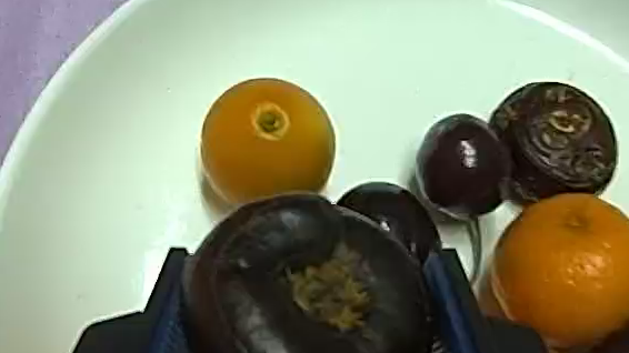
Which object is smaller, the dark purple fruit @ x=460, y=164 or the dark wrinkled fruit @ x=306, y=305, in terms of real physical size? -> dark purple fruit
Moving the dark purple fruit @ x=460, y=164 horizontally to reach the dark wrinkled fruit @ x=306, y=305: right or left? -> left
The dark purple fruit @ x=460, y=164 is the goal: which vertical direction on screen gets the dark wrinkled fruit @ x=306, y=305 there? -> up
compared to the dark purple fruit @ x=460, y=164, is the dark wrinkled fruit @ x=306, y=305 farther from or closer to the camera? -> closer
